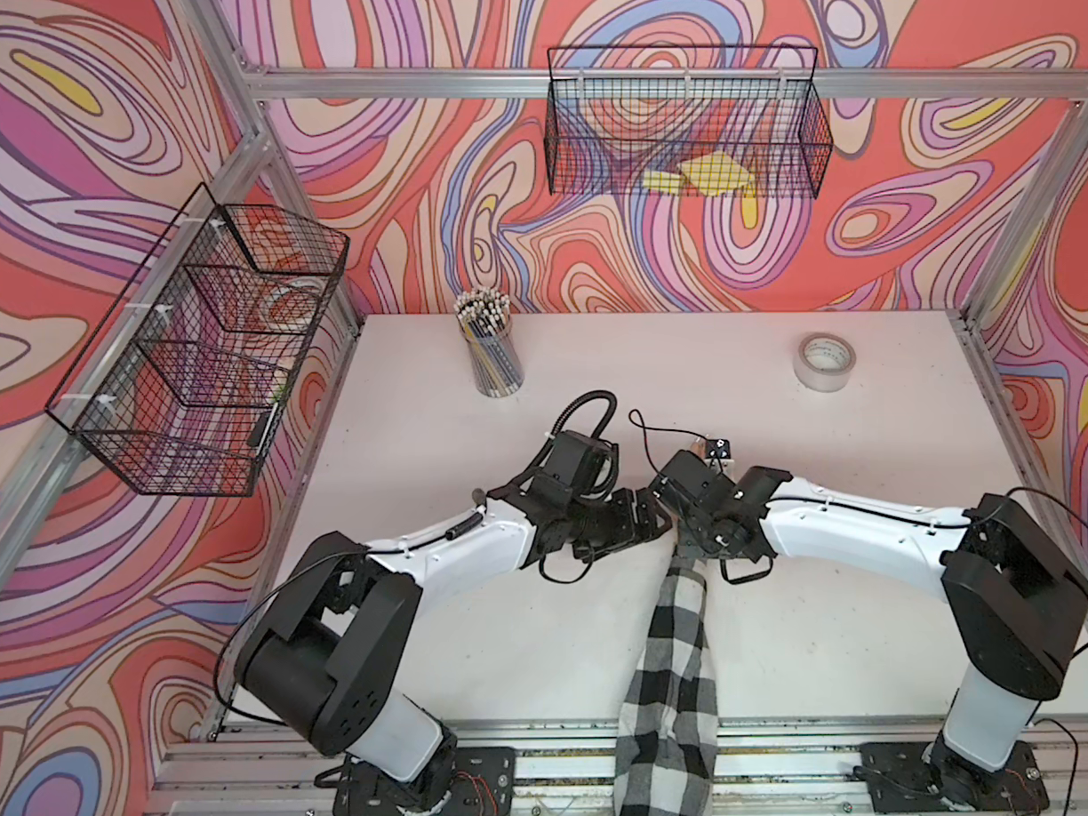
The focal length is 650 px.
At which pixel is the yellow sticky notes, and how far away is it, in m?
(715, 172), 0.926 m
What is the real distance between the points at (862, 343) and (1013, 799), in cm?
71.5
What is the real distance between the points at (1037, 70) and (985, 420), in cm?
53.7
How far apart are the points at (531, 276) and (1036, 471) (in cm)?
92.6
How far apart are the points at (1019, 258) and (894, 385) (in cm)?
31.6
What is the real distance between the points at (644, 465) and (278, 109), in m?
0.754
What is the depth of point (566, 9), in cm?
86.5
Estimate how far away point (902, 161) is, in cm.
103.6
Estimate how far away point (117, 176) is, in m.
0.705
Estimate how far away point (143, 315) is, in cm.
70.5
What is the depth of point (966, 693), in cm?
57.5
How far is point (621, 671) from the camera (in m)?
0.825
